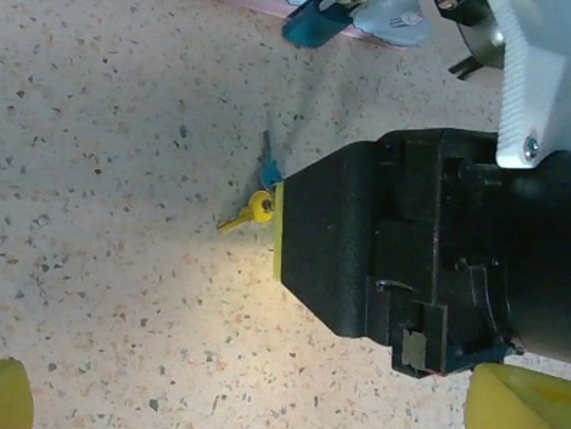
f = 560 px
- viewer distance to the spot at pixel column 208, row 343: 0.21 m
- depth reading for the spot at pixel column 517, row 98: 0.15 m
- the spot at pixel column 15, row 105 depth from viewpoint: 0.19 m
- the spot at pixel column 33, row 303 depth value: 0.18 m
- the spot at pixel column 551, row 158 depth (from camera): 0.15 m
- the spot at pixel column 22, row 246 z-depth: 0.18 m
